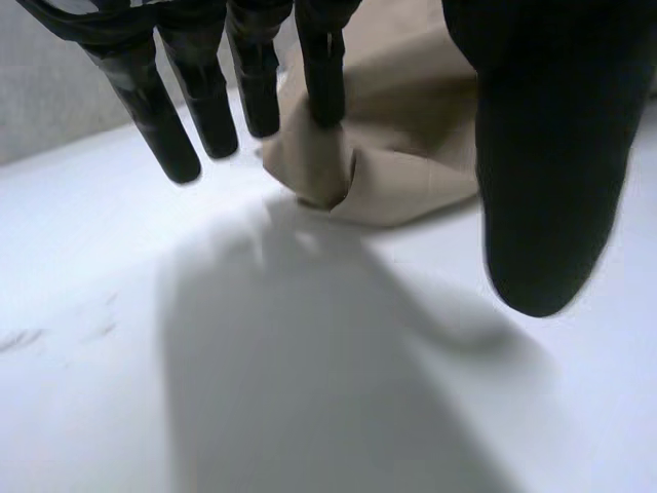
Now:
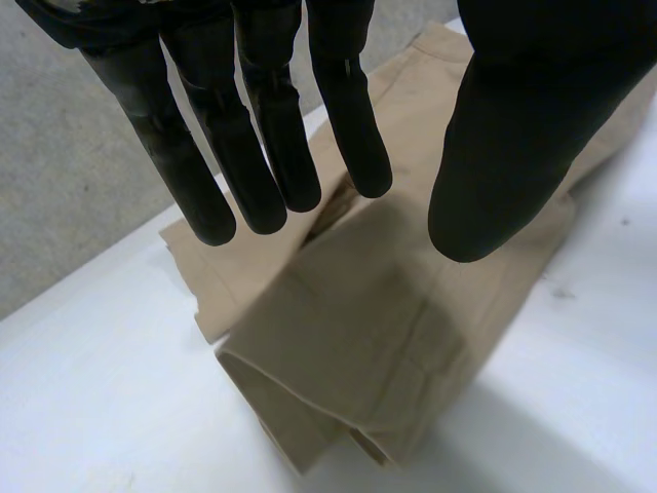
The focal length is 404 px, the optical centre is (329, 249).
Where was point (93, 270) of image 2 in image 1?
[133, 132]
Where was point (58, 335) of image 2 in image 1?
[82, 179]
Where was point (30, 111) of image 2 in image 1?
out of view
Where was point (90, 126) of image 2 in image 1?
out of view
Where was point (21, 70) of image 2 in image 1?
out of view
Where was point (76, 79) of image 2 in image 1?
out of view
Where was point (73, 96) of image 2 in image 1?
out of view
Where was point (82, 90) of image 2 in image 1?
out of view
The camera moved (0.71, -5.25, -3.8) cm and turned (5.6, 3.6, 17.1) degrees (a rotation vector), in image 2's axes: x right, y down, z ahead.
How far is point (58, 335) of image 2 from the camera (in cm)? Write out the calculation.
Match in image 1: (82, 179)
Lens distortion: small
Without the rotation = (82, 179) rotated by (-5.6, -3.6, -17.1) degrees = (43, 299)
Shift in y = 299 - 335 = -36 px
Pixels from centre = 299 - 249 = 50 px
Depth = (focal length * move down - pixels from centre * move ahead) / shift = (404 * (-5.25) - 50 * (-3.8)) / (-36) = (-2121 - (-190)) / (-36) = -1931 / (-36) = 53.6 cm
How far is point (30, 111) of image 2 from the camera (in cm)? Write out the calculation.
Match in image 1: out of view, so can't triangulate
Depth ≈ 60.3 cm
